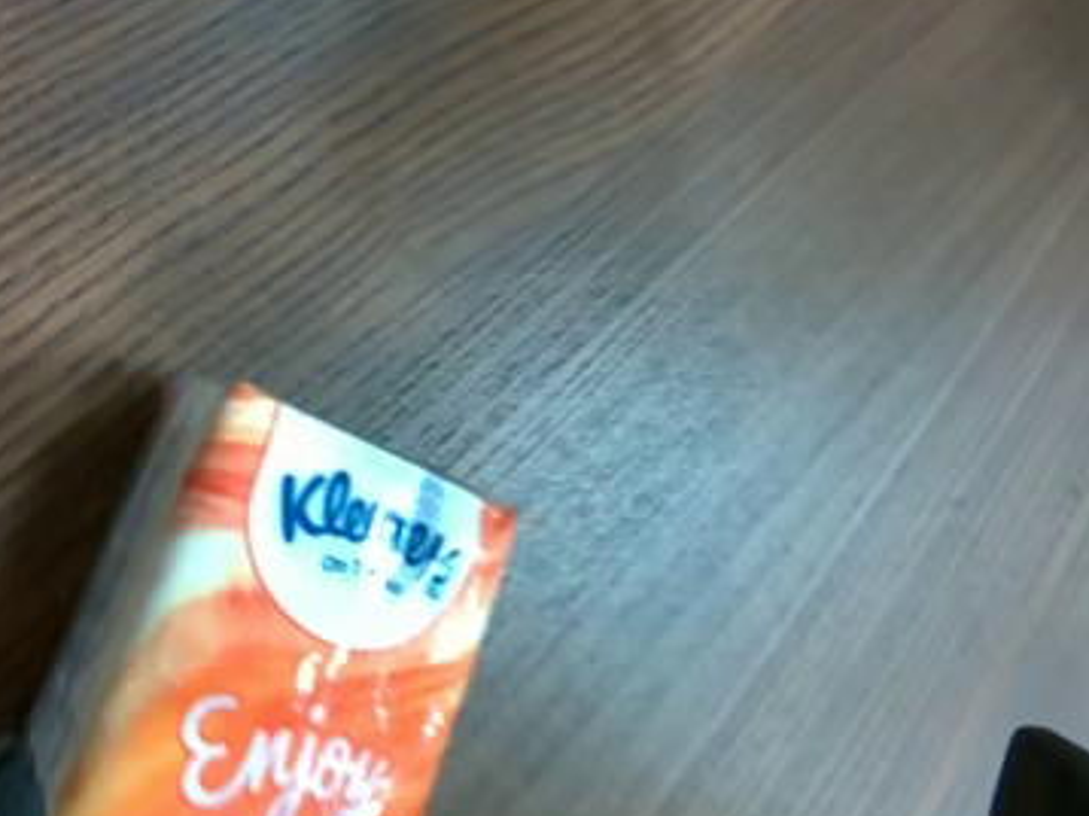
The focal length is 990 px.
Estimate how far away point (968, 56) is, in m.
0.27
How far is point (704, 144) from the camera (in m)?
0.20
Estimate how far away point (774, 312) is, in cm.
22.2
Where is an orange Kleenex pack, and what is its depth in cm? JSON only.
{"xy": [250, 701], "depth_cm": 11.6}
